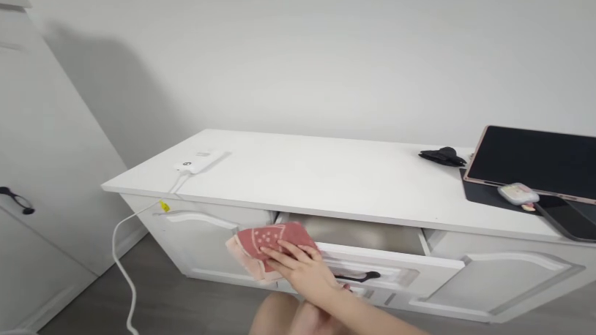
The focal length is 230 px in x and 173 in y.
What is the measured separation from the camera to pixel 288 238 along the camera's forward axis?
432mm

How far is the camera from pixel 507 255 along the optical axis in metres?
0.51

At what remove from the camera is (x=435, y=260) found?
399mm

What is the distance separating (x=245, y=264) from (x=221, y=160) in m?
0.36

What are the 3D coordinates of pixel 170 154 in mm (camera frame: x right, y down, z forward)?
(-370, -51, 676)

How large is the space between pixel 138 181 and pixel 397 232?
26.38 inches

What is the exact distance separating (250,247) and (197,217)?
0.27 metres

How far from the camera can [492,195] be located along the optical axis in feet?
1.71

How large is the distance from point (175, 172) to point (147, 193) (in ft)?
0.29

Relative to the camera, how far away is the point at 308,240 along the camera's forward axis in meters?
0.42

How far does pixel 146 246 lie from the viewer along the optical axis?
1.14 metres

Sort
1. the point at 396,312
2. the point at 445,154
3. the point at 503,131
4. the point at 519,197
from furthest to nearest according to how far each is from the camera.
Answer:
1. the point at 396,312
2. the point at 445,154
3. the point at 503,131
4. the point at 519,197

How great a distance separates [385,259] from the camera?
41.7cm

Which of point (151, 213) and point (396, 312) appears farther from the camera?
point (396, 312)

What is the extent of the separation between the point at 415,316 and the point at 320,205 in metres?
0.84

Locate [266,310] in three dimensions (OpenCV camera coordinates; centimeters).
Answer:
(-6.7, 41.6, 49.9)

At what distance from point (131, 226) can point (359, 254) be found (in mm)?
1154

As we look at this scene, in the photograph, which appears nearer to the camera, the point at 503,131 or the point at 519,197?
the point at 519,197

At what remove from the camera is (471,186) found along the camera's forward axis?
55.7 cm

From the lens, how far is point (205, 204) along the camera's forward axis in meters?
0.58

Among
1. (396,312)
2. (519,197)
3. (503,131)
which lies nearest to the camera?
(519,197)

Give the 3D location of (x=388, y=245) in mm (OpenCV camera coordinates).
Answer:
(246, 281, 604)
